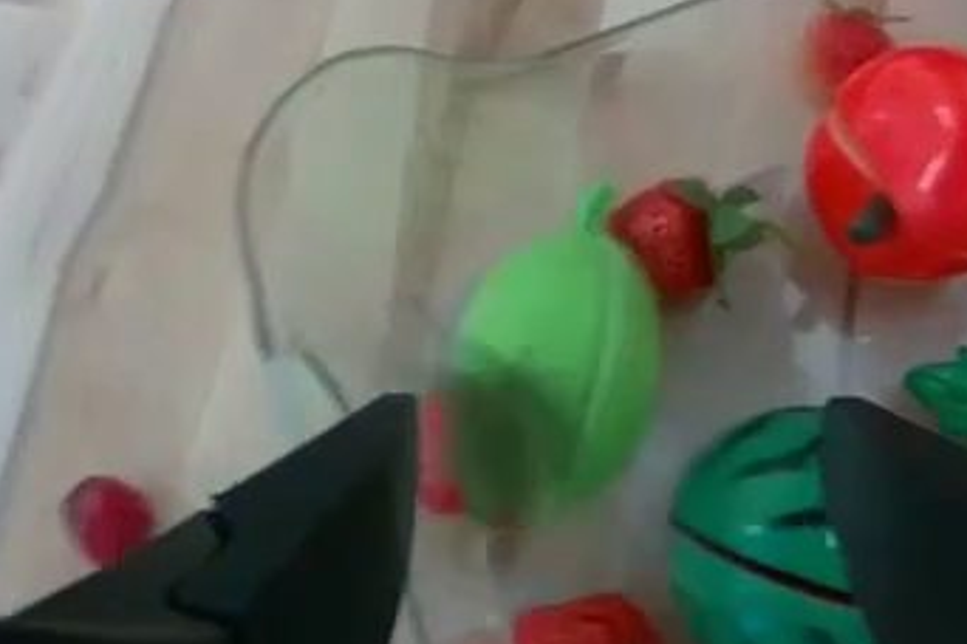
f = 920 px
After releasing the strawberry at x=592, y=634, which way in the camera image should the wrist move to get to the red cherry at x=108, y=509, right or left?
Left.
Sweeping your eyes left to right across the picture, which one do you see second, the strawberry at x=592, y=634 or the red cherry at x=108, y=509?
The strawberry.
